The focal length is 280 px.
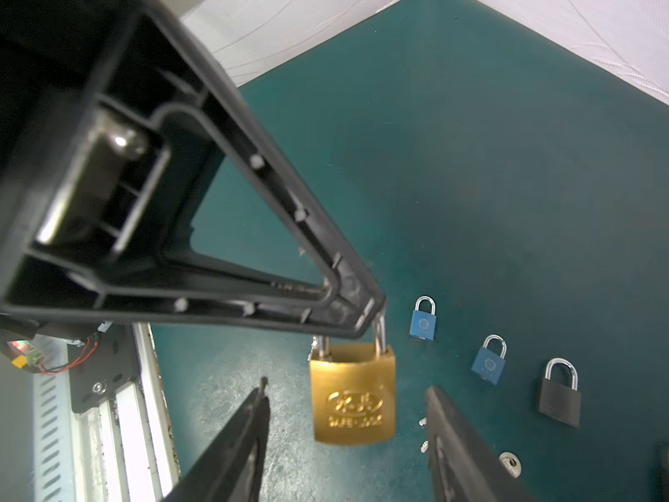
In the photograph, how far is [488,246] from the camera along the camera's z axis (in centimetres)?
32.0

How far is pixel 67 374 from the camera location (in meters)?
0.34

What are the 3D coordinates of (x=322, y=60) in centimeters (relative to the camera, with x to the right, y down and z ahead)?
(-2.1, -33.4, 51.9)

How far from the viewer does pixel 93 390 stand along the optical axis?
0.32 m

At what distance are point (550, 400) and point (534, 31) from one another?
55.5cm

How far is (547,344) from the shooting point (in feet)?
0.89

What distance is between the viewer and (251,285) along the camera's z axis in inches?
3.06

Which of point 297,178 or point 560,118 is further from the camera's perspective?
point 560,118

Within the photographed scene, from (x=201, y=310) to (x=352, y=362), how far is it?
4.2 centimetres

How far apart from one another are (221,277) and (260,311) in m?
0.01

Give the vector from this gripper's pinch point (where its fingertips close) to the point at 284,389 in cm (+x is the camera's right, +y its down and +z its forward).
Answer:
(-5.4, 8.5, 20.2)

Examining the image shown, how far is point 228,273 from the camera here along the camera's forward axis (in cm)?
8.3

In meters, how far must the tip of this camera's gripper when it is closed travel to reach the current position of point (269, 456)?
0.23

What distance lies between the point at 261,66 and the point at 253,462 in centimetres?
61.9

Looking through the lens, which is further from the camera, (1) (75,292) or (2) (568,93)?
(2) (568,93)

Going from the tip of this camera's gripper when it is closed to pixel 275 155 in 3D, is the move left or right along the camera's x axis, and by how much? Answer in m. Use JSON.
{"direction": "left", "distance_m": 0.016}

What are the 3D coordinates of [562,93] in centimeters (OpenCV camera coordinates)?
(33.5, -21.7, 39.2)

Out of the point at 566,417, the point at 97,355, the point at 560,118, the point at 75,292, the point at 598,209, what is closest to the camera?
the point at 75,292

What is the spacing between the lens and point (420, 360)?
0.29 metres

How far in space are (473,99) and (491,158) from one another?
112 millimetres

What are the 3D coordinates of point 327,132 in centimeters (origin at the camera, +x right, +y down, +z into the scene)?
(-0.9, -17.5, 43.9)

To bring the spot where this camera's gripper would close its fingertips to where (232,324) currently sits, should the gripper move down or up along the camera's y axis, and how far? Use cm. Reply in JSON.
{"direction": "up", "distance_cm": 3.0}

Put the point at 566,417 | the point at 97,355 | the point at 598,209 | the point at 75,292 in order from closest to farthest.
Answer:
1. the point at 75,292
2. the point at 566,417
3. the point at 598,209
4. the point at 97,355

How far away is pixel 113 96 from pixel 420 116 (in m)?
0.44

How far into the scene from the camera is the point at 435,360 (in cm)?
28.4

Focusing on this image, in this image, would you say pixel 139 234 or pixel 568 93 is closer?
pixel 139 234

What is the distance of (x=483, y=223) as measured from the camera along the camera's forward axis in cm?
33.3
